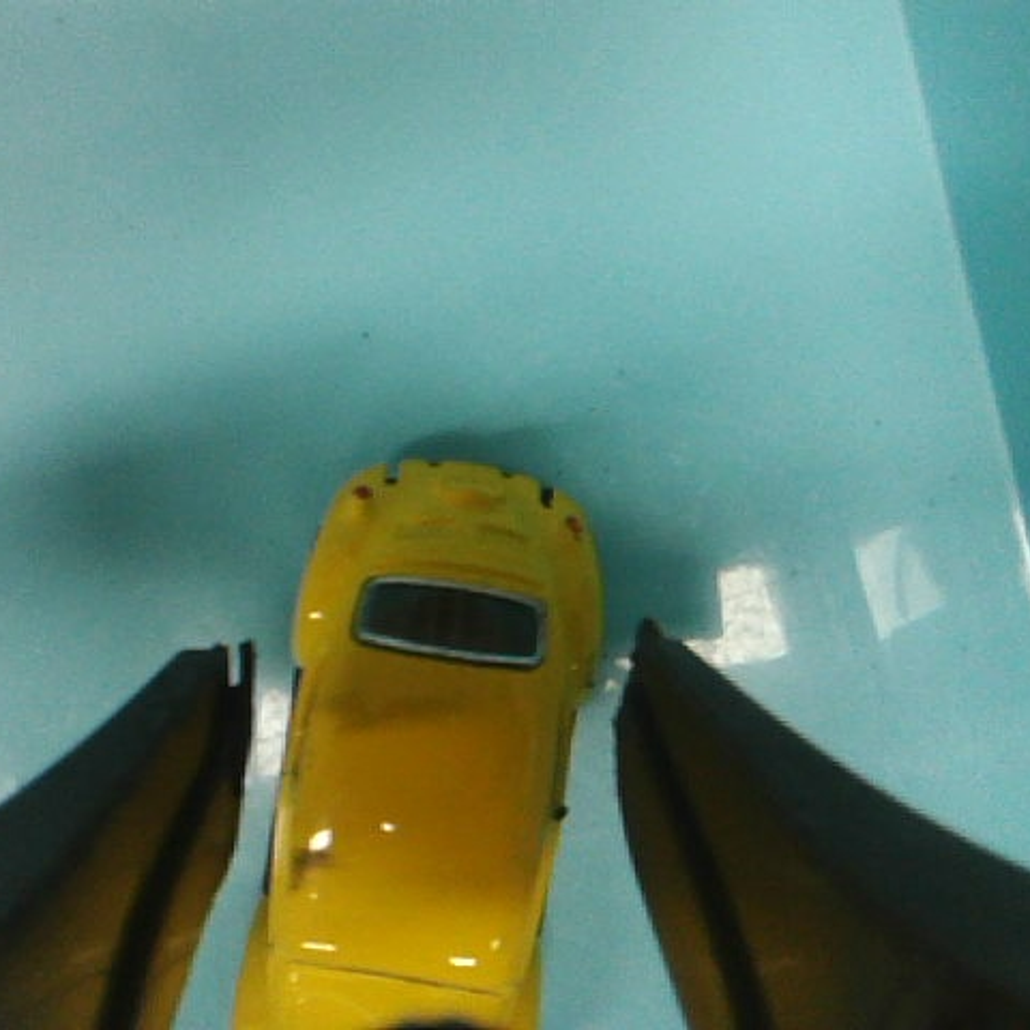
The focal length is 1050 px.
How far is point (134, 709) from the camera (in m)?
0.10
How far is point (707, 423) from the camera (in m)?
0.18
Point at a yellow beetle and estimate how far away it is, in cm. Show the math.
Location: (447, 644)
Edges: (288, 736), (564, 778)
Size in pixels = √((564 - 288)² + (778 - 736)²) = 279 px
True size ≈ 3.8 cm
Distance from the camera = focal length × true size / size in pixels = 1050 × 3.8 / 279 = 14.3 cm
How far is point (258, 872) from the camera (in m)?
0.18
